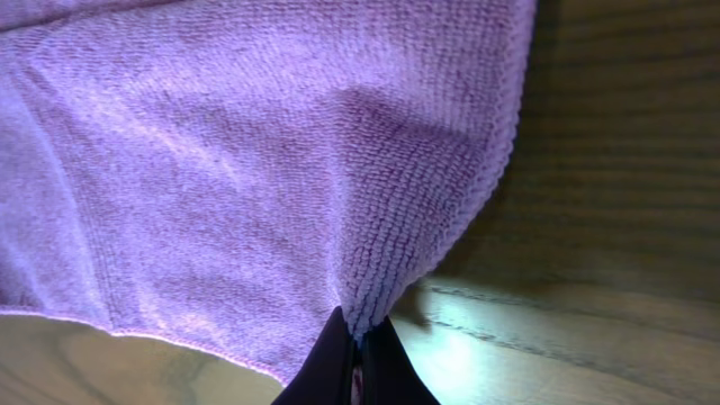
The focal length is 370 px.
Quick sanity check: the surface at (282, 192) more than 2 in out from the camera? yes
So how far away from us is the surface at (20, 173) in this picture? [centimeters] Depth: 17.0 cm.
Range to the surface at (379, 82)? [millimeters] The depth is 97 mm.
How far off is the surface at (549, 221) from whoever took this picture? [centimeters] Close to 9.2 cm.
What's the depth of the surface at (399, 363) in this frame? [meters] Around 0.063 m.
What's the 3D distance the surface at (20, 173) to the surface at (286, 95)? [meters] They're about 0.151 m apart.
